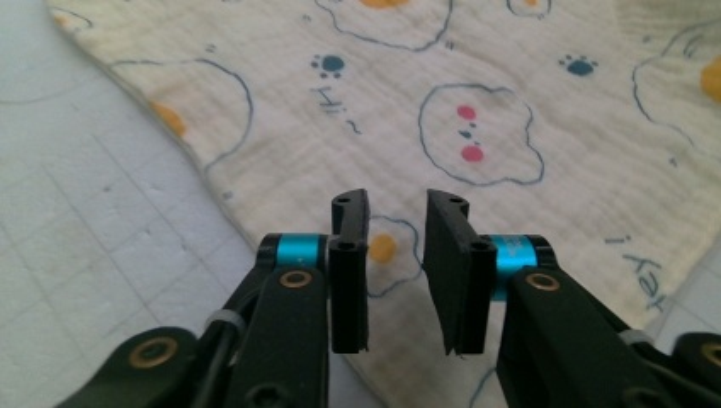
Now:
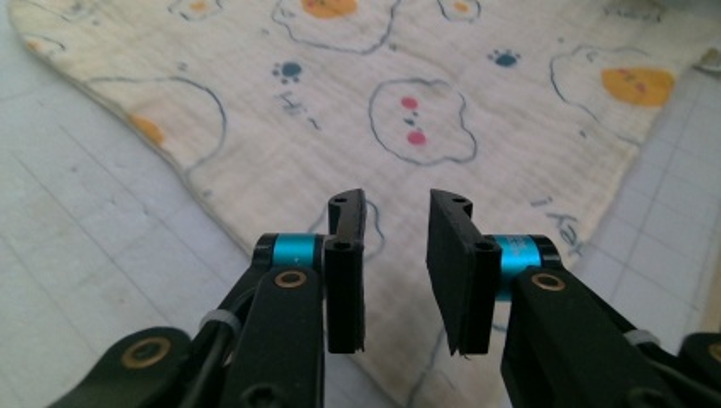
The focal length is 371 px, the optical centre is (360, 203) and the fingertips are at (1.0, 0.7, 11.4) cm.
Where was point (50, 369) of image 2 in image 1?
out of view
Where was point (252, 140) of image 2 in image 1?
[280, 137]
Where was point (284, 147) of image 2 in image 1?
[317, 149]
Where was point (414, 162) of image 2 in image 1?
[467, 182]
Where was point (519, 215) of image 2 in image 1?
[591, 251]
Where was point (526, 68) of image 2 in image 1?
[604, 79]
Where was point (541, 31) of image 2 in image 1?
[621, 33]
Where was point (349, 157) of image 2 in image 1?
[391, 169]
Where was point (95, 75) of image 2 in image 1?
[120, 58]
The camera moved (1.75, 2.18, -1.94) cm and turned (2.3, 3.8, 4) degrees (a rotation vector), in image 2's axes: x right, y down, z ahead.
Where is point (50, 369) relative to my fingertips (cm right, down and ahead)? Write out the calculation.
Match in image 1: out of view, so can't triangulate
Estimated depth ~ 10.9 cm
Right of the camera = (x - centre x) * depth / focal length = (50 - 360) * 10.9 / 371 = -9.1 cm
Down from the camera = (y - centre y) * depth / focal length = (369 - 203) * 10.9 / 371 = 4.9 cm
Offset = (right, down, depth) - fingertips = (-9.1, 4.9, 10.9) - (1.0, 0.7, 11.4) = (-10.1, 4.2, -0.5) cm
Is that point where the fingertips would close? no
